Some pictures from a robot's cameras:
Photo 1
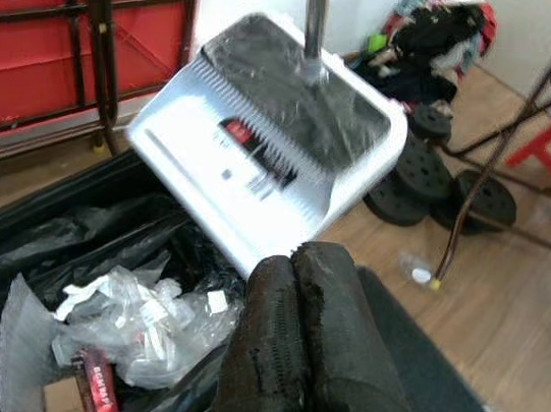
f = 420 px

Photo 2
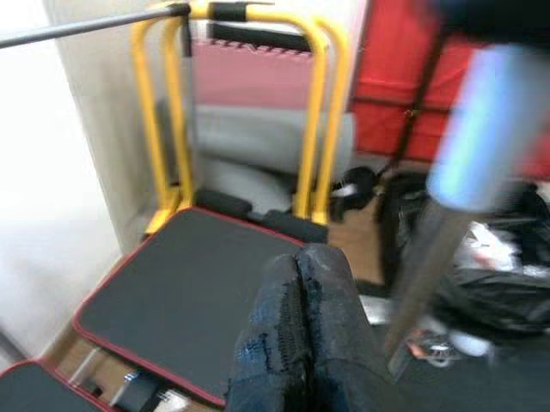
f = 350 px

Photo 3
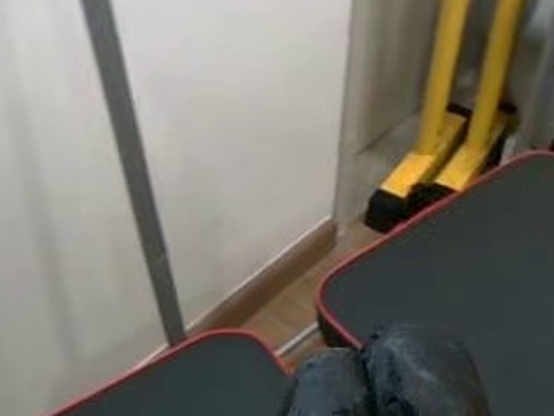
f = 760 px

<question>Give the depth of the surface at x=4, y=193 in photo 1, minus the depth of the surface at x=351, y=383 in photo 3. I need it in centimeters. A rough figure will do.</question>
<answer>80</answer>
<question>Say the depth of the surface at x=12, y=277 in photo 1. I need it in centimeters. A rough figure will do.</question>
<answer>55</answer>
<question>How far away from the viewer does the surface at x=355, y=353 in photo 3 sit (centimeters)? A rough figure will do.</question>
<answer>10</answer>
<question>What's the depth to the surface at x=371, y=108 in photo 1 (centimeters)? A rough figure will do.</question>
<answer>52</answer>
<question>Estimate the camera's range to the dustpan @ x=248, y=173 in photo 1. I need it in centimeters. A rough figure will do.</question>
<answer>55</answer>
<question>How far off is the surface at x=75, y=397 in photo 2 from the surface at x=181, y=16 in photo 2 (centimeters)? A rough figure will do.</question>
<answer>74</answer>
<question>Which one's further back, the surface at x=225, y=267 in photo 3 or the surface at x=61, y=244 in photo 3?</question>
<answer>surface at x=225, y=267 in photo 3</answer>
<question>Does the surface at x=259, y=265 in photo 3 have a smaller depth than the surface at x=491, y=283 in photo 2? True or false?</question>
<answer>false</answer>
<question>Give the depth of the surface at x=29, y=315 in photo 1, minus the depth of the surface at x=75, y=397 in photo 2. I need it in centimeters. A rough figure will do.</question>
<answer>13</answer>
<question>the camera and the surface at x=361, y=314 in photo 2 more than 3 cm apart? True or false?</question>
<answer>true</answer>
